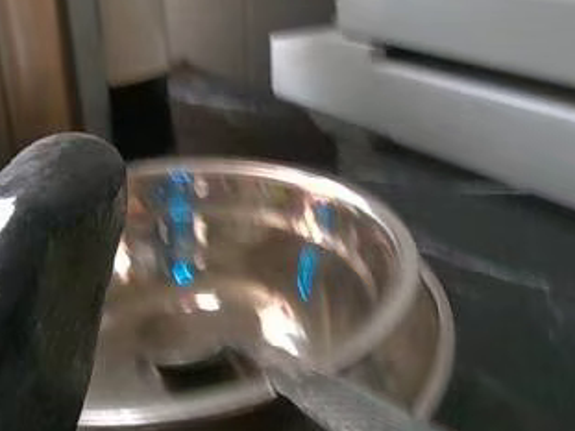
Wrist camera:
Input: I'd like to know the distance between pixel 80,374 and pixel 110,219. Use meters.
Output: 0.018
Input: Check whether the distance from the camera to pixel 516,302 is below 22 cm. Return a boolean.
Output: False
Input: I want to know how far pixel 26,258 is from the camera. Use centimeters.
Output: 6.6
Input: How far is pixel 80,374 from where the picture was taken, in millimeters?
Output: 80
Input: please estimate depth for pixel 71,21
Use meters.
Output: 0.345
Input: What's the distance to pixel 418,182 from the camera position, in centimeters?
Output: 43.4
